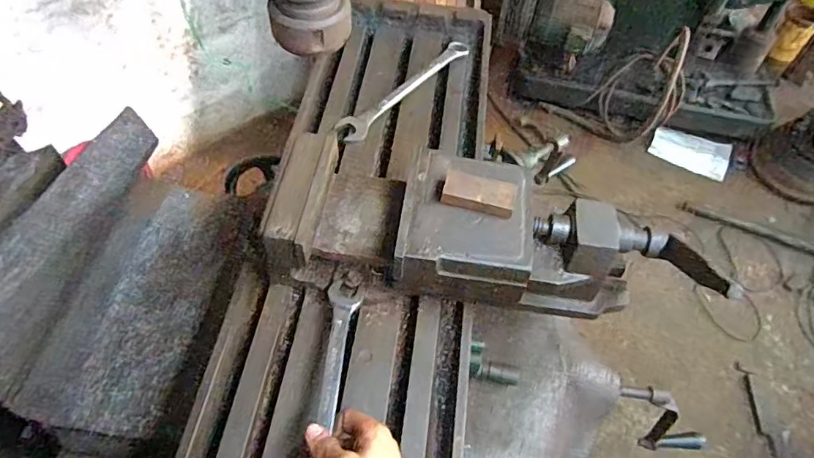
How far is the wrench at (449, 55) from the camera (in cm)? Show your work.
Edge pixels: (341, 139), (469, 49)
True size across the line of sight ≈ 23.1 cm
Size in pixels = √((469 − 341)² + (139 − 49)²) = 156 px
Focal length ≈ 540 px
Distance from the camera = focal length × true size / size in pixels = 540 × 23.1 / 156 = 80.0 cm
